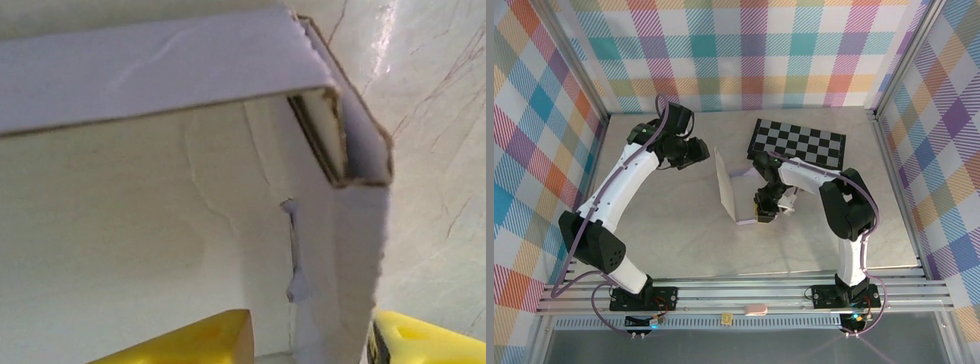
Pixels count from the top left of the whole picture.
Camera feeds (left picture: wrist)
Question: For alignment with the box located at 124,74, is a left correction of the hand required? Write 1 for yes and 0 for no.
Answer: 1

